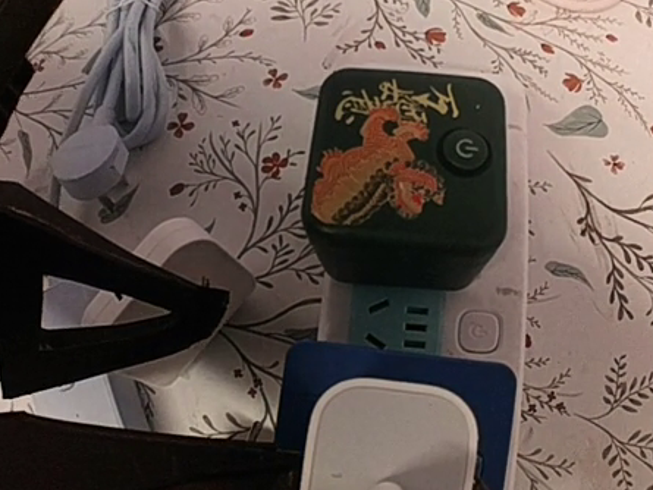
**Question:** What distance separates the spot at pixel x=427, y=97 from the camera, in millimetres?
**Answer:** 137 millimetres

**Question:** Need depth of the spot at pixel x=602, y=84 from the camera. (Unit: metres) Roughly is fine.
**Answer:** 0.23 metres

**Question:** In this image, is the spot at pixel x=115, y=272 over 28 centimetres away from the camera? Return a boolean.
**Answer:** false

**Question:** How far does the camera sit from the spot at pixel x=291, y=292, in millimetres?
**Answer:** 219 millimetres

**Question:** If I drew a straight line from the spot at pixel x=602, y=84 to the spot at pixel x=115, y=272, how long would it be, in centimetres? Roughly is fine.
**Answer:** 25 centimetres

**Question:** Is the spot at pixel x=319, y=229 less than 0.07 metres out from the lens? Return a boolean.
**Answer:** false

